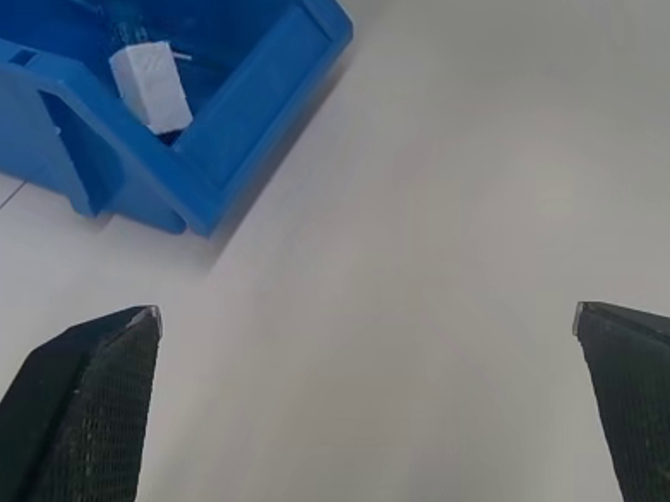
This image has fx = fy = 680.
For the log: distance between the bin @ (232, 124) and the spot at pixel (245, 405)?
~10.1cm
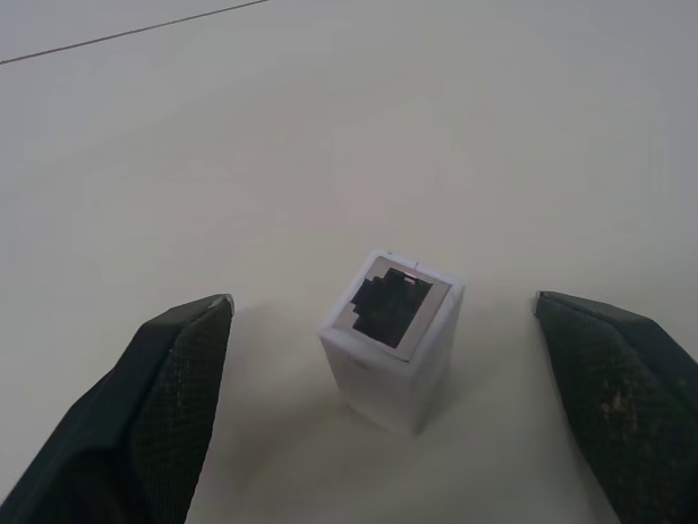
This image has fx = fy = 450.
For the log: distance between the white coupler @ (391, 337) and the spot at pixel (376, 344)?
~0.3cm
